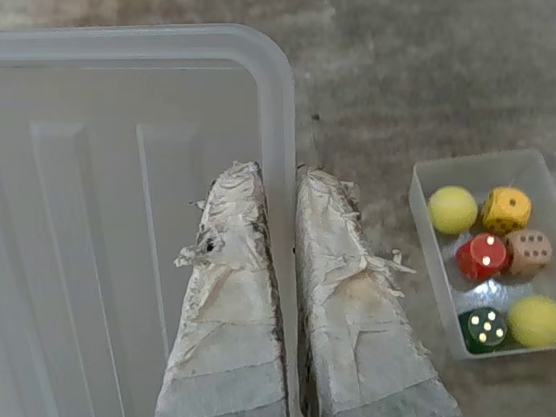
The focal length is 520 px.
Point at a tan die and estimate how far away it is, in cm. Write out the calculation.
Pixel: (528, 253)
Edge pixels: (527, 228), (531, 273)
Span in the image = √((531 - 527)² + (273 - 228)²) = 45 px
True span ≈ 5.9 cm
Distance from the camera = focal length × true span / span in the image = 520 × 5.9 / 45 = 68.2 cm
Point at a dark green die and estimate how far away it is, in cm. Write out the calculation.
Pixel: (483, 328)
Edge pixels: (478, 307), (492, 350)
Span in the image = √((492 - 478)² + (350 - 307)²) = 45 px
True span ≈ 5.3 cm
Distance from the camera = focal length × true span / span in the image = 520 × 5.3 / 45 = 61.2 cm
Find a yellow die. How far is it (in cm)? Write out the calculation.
Pixel: (505, 210)
Edge pixels: (498, 235), (514, 186)
Span in the image = √((514 - 498)² + (235 - 186)²) = 52 px
True span ≈ 6.9 cm
Distance from the camera = focal length × true span / span in the image = 520 × 6.9 / 52 = 69.0 cm
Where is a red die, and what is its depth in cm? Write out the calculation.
Pixel: (481, 257)
Edge pixels: (462, 271), (504, 243)
Span in the image = √((504 - 462)² + (271 - 243)²) = 50 px
True span ≈ 6.5 cm
Distance from the camera = focal length × true span / span in the image = 520 × 6.5 / 50 = 67.6 cm
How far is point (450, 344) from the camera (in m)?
0.675
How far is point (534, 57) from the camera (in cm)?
88.8
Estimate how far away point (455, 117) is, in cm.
84.4
